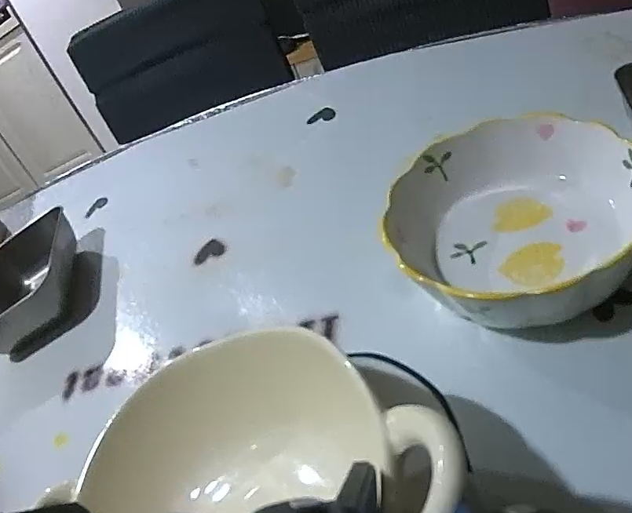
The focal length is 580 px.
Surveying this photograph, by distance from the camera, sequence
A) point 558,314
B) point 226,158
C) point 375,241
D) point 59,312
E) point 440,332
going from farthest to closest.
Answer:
point 226,158 → point 59,312 → point 375,241 → point 440,332 → point 558,314

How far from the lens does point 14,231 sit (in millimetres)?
670

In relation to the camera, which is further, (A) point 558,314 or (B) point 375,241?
(B) point 375,241

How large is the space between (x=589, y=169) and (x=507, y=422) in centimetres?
16.3

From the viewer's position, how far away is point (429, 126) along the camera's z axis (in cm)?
44.7

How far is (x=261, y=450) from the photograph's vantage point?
212mm

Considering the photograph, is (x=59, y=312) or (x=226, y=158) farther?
(x=226, y=158)

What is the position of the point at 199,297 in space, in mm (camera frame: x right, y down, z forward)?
(-83, 27, 406)

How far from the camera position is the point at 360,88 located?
0.54 meters

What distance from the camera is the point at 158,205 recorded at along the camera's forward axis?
533mm

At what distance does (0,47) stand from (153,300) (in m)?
2.25

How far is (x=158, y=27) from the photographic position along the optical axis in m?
0.94

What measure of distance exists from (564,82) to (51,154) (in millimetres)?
2474

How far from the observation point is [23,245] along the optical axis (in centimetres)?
53.3

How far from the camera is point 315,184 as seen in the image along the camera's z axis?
1.478ft

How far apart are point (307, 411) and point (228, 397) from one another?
0.04m

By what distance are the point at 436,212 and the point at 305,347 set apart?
173 mm

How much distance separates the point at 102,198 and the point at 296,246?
0.31 meters

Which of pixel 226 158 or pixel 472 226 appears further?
pixel 226 158

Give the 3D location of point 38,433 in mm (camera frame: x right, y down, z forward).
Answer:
(-211, 120, 381)

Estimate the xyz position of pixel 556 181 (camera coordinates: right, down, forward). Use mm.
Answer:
(143, -49, 329)

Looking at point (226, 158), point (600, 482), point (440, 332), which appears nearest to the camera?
point (600, 482)

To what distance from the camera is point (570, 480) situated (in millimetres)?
214
